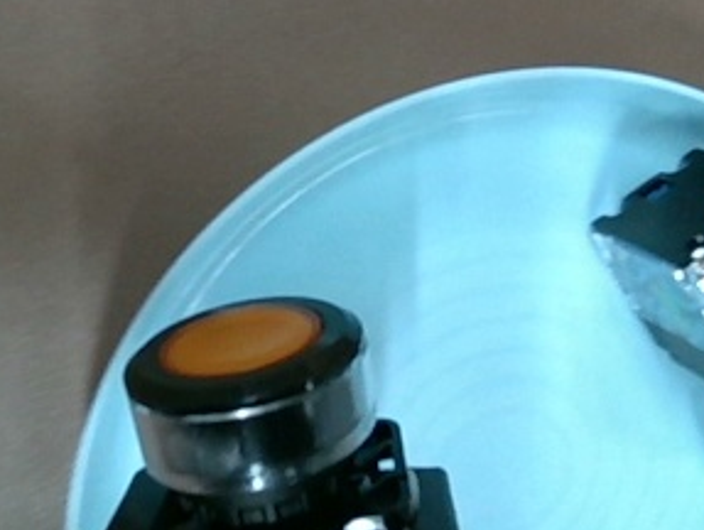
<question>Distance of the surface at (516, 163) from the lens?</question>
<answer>~190mm</answer>
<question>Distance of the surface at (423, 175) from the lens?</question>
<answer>~186mm</answer>
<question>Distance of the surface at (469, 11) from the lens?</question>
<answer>~185mm</answer>
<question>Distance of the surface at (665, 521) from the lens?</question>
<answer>~230mm</answer>
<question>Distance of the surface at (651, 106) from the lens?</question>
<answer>~185mm</answer>
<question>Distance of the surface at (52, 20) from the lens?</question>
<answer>~168mm</answer>
